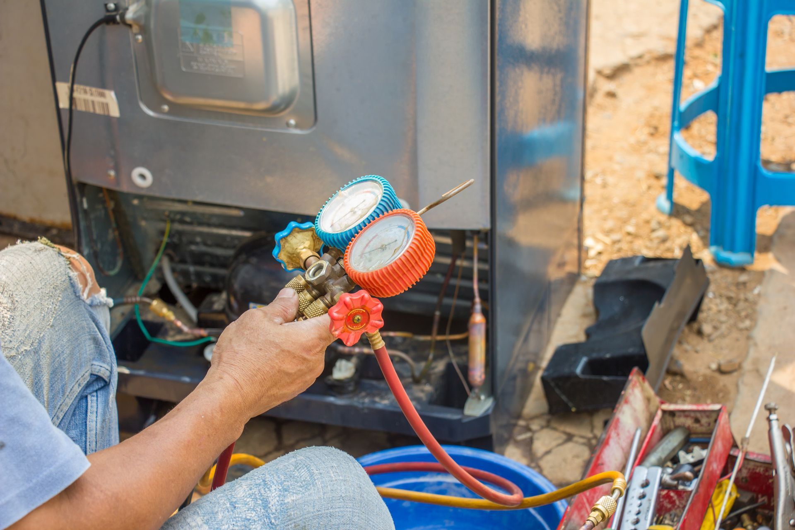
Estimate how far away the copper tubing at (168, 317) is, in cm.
245.8
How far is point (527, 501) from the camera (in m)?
1.95
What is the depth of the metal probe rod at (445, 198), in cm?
186.4
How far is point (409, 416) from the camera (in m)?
1.84
